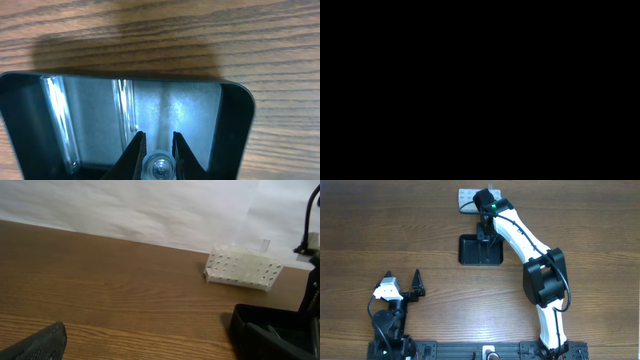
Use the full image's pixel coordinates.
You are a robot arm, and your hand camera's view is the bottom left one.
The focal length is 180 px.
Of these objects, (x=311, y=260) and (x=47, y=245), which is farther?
(x=47, y=245)

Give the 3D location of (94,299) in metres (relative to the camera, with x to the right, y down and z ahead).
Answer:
(-0.132, 0.059, 0.353)

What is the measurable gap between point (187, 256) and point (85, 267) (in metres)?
0.32

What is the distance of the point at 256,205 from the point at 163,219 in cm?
29.7

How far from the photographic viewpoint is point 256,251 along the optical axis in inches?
19.33

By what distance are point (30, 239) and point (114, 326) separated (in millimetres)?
412

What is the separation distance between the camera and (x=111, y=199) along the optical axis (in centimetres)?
55.4

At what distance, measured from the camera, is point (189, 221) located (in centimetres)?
59.7

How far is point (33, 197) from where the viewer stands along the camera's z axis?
21.53 inches

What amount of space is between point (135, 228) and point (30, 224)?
36.5 centimetres

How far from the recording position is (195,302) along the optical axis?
1.330 ft

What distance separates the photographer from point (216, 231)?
0.62m

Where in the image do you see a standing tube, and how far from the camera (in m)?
(266, 245), 0.643 m

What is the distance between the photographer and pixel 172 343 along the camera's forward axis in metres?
0.30

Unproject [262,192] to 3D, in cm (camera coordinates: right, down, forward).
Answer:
(31.4, -24.1, 55.7)

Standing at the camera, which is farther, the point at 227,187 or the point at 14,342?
the point at 227,187

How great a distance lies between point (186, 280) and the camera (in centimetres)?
47.5

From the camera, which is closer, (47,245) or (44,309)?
(44,309)
